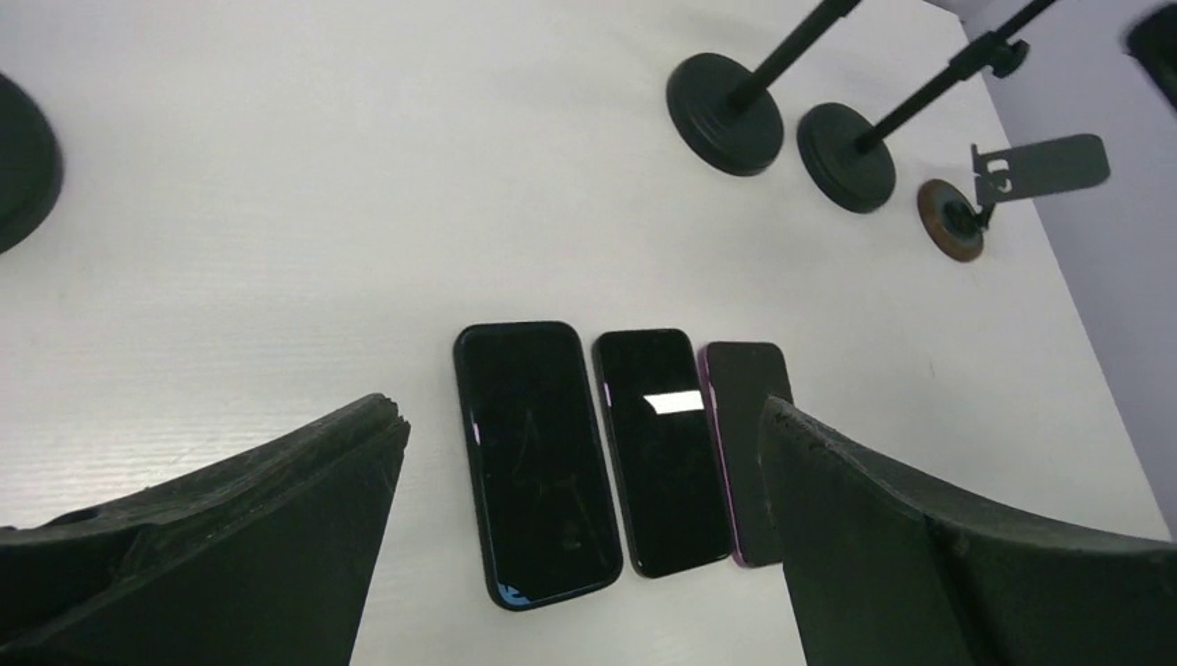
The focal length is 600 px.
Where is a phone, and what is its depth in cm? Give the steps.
Location: (533, 443)
Edge pixels: (519, 323), (558, 601)
Size in the image = √((558 − 519)² + (601 − 323)²) = 281 px
Physical size ≈ 15.1 cm
Distance from the camera = focal length × physical size ÷ size in the image = 600 × 15.1 ÷ 281 = 32.2 cm
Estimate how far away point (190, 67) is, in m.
0.319
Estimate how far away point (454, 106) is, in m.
0.388
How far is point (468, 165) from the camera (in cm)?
37.8
